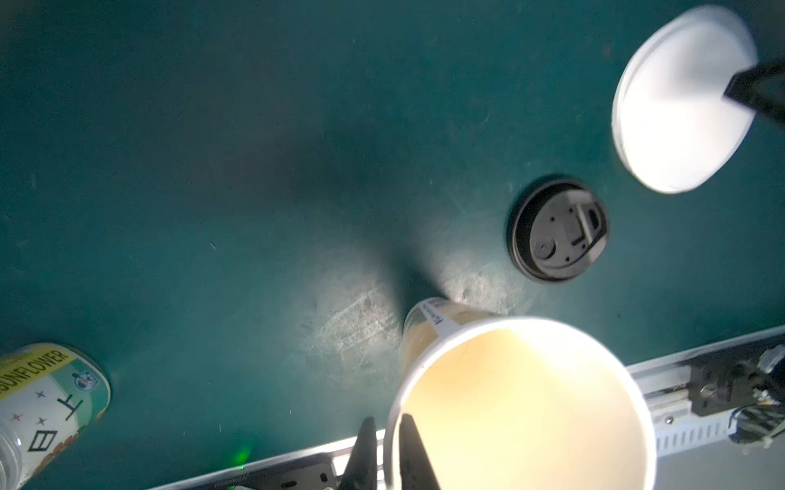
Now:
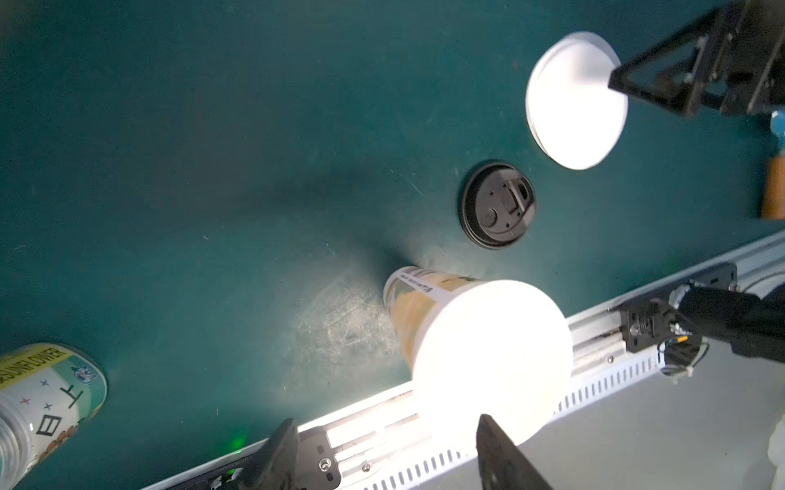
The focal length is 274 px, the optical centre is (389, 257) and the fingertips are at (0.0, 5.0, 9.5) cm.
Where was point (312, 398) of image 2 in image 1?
[319, 424]
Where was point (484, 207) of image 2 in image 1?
[541, 235]
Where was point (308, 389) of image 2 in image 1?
[316, 414]
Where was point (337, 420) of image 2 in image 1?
[344, 449]
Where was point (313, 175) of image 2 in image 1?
[337, 178]
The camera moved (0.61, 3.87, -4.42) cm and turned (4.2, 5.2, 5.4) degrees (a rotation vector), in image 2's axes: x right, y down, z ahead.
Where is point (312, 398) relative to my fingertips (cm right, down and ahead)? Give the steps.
Match in image 1: (319, 424)
Lens distortion: small
Without the rotation = (319, 424) rotated by (-4.2, -5.2, -5.4) degrees = (306, 465)
Parallax in y = 465 − 398 = 67 px
Pixels from centre = 465 − 257 = 208 px
Depth = (focal length × move down − pixels from centre × move ahead) / parallax = (274 × 3.87 − 208 × (-4.42)) / 67 = (1060.38 − (-919.36)) / 67 = 1979.74 / 67 = 29.5 cm
Right of the camera ≈ -8.3 cm
Down from the camera ≈ 14.1 cm
Offset = (right, down, depth) − fingertips = (-8.3, 14.1, 29.5) − (0.0, 5.0, 9.5) = (-8.3, 9.1, 20.0) cm
If I closed now, would that point be between the fingertips? no
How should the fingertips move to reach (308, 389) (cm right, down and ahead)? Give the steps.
Match in image 1: (316, 414)
Lens distortion: small
Without the rotation = (316, 414) rotated by (-4.2, -5.2, -5.4) degrees = (302, 455)
Parallax in y = 455 − 389 = 66 px
Pixels from centre = 455 − 257 = 198 px
Depth = (focal length × move down − pixels from centre × move ahead) / parallax = (274 × 3.87 − 198 × (-4.42)) / 66 = (1060.38 − (-875.16)) / 66 = 1935.54 / 66 = 29.3 cm
Right of the camera ≈ -8.6 cm
Down from the camera ≈ 13.1 cm
Offset = (right, down, depth) − fingertips = (-8.6, 13.1, 29.3) − (0.0, 5.0, 9.5) = (-8.6, 8.1, 19.8) cm
If I closed now, would that point be between the fingertips? no
